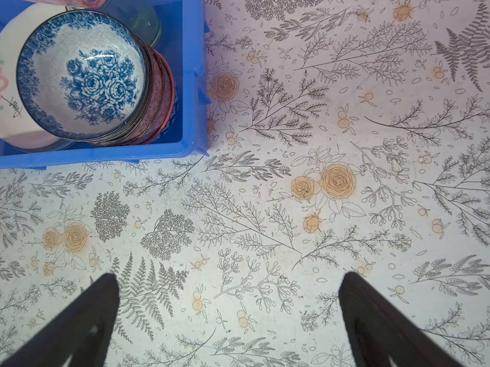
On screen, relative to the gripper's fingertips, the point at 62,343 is lower.
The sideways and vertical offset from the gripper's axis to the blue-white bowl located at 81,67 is 15.8 cm left and 4.2 cm up.
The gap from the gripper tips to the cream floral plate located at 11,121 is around 41.4 cm.
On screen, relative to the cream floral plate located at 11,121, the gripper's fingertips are lower.
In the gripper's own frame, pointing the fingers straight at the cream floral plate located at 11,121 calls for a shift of 31.0 cm left and 3.9 cm down.
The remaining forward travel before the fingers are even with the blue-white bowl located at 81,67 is 21.6 cm.
